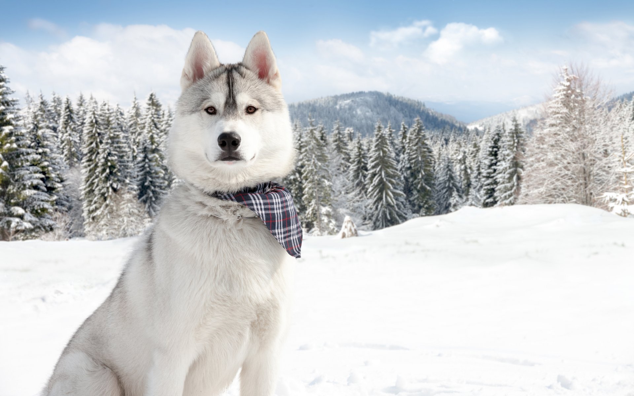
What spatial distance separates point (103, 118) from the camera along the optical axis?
4075cm

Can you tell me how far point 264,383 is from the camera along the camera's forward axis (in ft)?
8.80

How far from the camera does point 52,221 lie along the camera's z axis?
86.0ft

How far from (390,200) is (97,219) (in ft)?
93.2

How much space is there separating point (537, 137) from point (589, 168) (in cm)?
390

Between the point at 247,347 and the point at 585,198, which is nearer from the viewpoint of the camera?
the point at 247,347

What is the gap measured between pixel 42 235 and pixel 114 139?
15.6 meters

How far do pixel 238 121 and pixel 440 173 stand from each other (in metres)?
55.4

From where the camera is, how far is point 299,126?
4275 centimetres

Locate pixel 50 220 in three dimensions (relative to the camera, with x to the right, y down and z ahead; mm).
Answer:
(-17806, 1488, 26344)

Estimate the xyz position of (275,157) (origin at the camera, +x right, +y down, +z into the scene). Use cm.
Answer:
(-29, -28, 278)

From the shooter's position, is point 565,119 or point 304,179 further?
point 304,179

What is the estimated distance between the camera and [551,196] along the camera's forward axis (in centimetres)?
2506

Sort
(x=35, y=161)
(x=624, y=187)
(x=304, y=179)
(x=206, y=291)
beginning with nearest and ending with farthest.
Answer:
(x=206, y=291) < (x=624, y=187) < (x=35, y=161) < (x=304, y=179)

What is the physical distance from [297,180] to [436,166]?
2714cm

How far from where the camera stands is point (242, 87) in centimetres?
275

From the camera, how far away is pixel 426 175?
1873 inches

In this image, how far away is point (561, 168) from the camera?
24.5 meters

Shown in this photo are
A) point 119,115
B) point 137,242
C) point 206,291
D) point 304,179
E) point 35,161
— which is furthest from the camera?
point 119,115

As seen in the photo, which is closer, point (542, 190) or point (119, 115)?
point (542, 190)

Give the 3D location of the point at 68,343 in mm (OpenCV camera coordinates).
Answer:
(-1797, 1055, 2854)

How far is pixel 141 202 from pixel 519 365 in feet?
131

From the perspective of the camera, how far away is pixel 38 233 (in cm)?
2497
